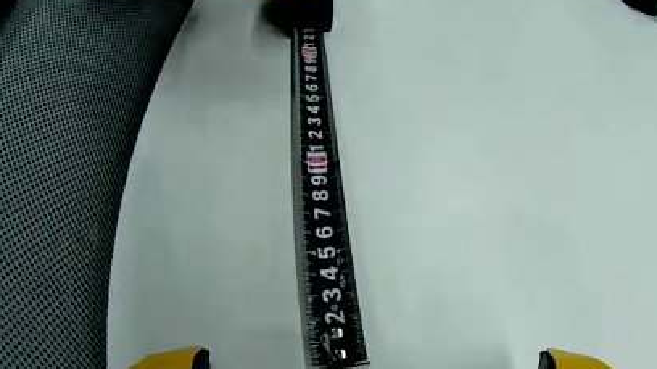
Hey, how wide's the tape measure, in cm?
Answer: 2.4 centimetres
